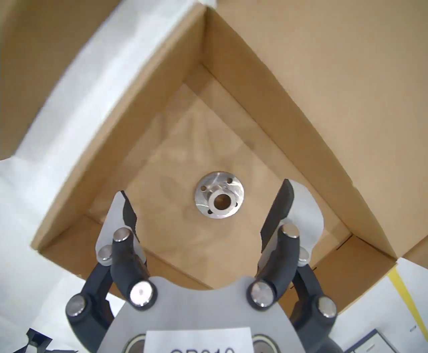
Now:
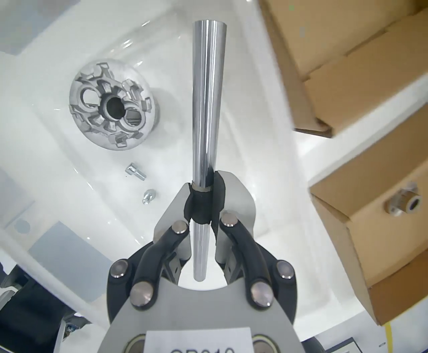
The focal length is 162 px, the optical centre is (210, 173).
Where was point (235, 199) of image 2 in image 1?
moved
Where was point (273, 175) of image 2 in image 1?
[48, 198]
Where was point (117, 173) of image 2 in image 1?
out of view
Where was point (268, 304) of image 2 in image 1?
on the gripper
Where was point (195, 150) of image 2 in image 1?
out of view
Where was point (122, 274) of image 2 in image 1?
on the gripper
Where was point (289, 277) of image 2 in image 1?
on the gripper
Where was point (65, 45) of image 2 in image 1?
out of view
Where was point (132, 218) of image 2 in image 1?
out of view
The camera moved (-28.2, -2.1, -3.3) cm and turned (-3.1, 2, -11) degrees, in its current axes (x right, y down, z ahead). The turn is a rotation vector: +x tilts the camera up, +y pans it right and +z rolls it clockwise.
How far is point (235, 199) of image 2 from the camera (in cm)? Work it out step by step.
Match in image 1: it moved, so can't triangulate
Depth ≈ 9.7 cm
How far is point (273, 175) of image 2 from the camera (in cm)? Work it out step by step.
Match in image 1: (48, 198)
Lens distortion: too large to triangulate
Depth ≈ 20.8 cm
